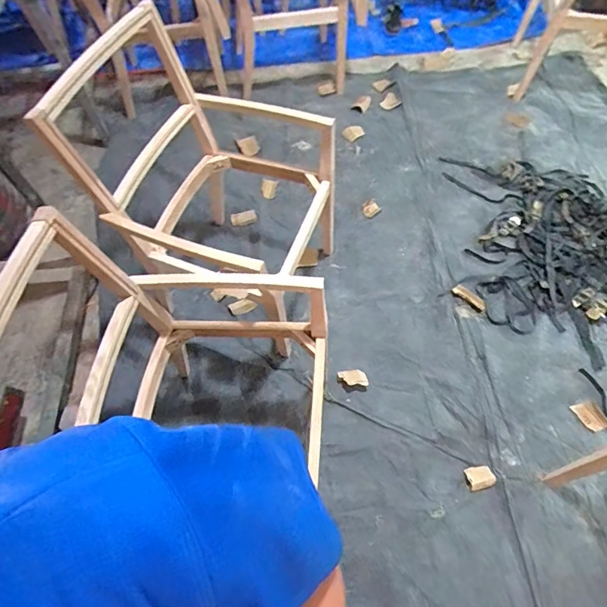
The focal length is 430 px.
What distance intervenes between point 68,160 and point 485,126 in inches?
73.11

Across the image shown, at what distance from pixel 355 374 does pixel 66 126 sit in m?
1.83

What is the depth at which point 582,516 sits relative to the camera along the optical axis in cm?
128.9

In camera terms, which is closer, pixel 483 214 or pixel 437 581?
pixel 437 581

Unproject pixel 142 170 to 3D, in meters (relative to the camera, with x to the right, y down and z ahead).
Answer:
(-0.466, -0.385, 1.233)

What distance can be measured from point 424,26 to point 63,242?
2.47 metres

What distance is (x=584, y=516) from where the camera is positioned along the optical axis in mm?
1293

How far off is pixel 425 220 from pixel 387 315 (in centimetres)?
50.0

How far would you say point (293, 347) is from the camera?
1.57 m

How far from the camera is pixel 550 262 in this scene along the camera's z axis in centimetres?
167.3

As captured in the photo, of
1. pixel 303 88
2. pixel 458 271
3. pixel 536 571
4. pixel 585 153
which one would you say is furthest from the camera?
pixel 303 88

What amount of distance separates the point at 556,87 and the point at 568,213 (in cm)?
84.7

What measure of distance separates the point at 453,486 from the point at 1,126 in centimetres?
236.4

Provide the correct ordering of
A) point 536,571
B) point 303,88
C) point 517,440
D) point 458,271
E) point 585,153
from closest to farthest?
point 536,571, point 517,440, point 458,271, point 585,153, point 303,88

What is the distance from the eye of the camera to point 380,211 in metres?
1.87

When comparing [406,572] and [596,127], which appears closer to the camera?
[406,572]

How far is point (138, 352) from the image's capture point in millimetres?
1494

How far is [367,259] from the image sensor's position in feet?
5.87

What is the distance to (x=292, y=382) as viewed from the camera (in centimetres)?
150.3

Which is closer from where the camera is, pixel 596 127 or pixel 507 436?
pixel 507 436

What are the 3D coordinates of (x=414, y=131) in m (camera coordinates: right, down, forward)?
(0.535, -0.829, 2.049)

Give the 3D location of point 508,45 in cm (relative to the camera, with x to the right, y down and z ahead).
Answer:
(113.9, -143.1, 236.0)

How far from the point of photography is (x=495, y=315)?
162.0cm
